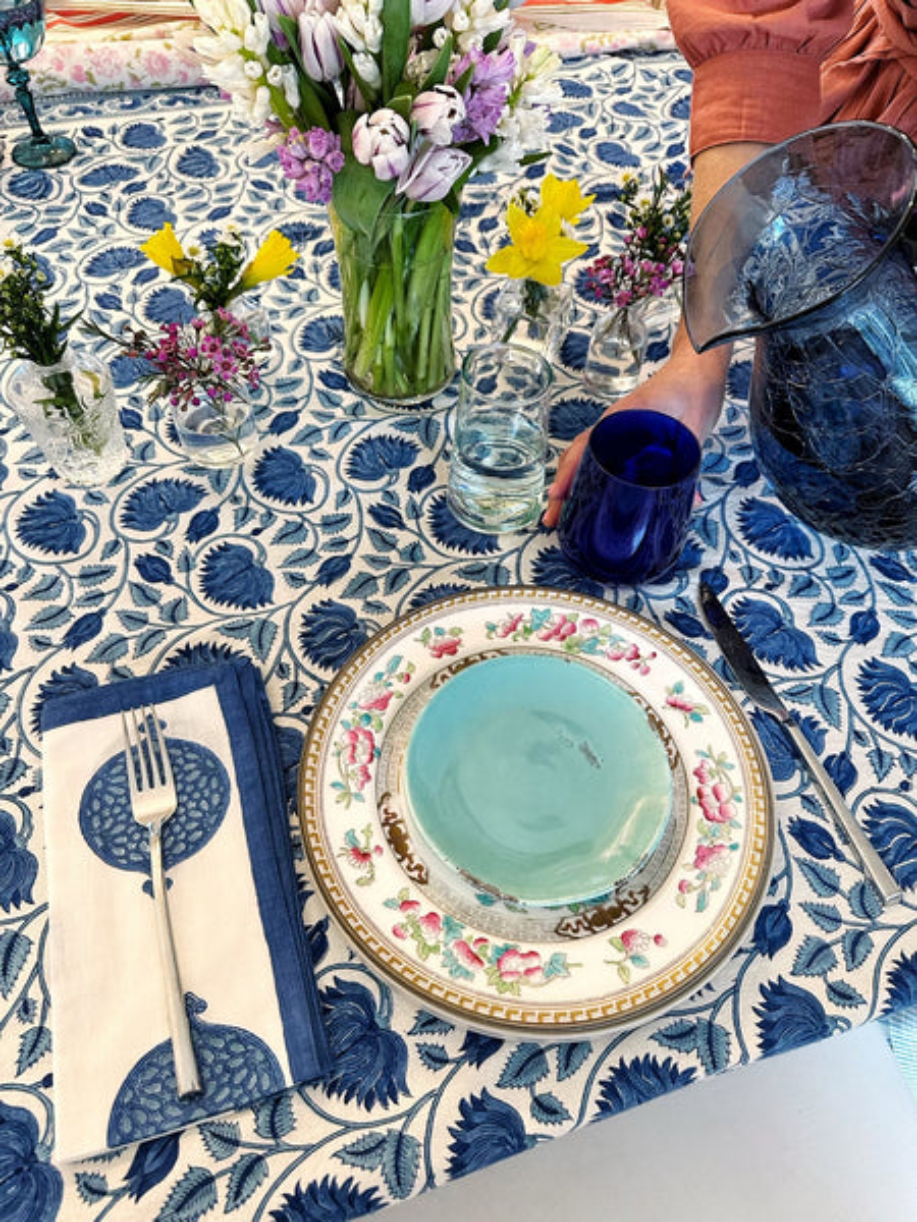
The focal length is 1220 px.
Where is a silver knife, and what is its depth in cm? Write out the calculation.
Pixel: (795, 732)
Opposite edges: (702, 581), (897, 899)
Span in pixels = sqrt((897 - 702)**2 + (899 - 581)**2) = 373 px
Physical span ~ 21.5 cm
Depth = focal length * physical span / span in pixels = 1220 * 21.5 / 373 = 70.3 cm
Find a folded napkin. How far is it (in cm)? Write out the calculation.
Pixel: (202, 907)
Opposite edges: (170, 1131), (174, 671)
Span in pixels = sqrt((174 - 170)**2 + (1131 - 671)**2) = 460 px
Physical span ~ 23.0 cm
Depth = focal length * physical span / span in pixels = 1220 * 23.0 / 460 = 61.0 cm
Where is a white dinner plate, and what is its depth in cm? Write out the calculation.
Pixel: (569, 923)
Opposite edges: (312, 728), (752, 911)
Span in pixels = sqrt((752 - 312)**2 + (911 - 728)**2) = 477 px
Physical span ~ 24.1 cm
Depth = focal length * physical span / span in pixels = 1220 * 24.1 / 477 = 61.6 cm
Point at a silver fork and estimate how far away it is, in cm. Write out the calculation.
Pixel: (153, 815)
Opposite edges: (141, 709), (186, 1096)
Span in pixels = sqrt((186 - 141)**2 + (1096 - 709)**2) = 390 px
Physical span ~ 20.6 cm
Depth = focal length * physical span / span in pixels = 1220 * 20.6 / 390 = 64.4 cm
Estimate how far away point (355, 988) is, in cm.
60.4
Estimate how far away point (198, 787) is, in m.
0.652
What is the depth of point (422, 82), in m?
0.632
